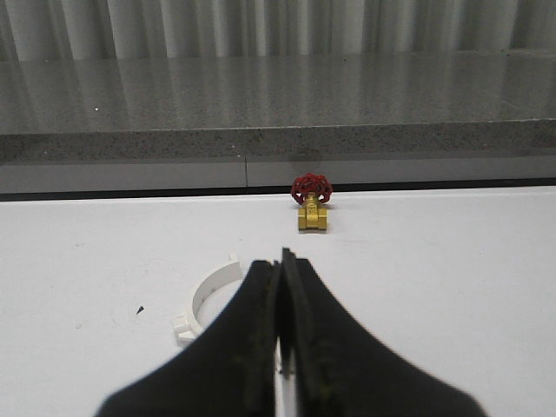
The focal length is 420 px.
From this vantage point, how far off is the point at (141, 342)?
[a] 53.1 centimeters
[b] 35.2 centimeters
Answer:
[b] 35.2 centimeters
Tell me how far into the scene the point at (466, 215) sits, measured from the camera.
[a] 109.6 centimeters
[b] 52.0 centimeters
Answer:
[b] 52.0 centimeters
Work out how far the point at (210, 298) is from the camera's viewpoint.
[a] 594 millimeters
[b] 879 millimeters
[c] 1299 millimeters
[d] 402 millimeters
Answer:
[d] 402 millimeters
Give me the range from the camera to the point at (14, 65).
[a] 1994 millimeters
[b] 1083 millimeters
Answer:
[b] 1083 millimeters
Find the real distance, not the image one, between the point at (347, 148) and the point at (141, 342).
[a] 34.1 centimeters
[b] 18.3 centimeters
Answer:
[a] 34.1 centimeters
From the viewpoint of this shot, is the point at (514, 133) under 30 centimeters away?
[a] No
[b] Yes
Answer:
[a] No
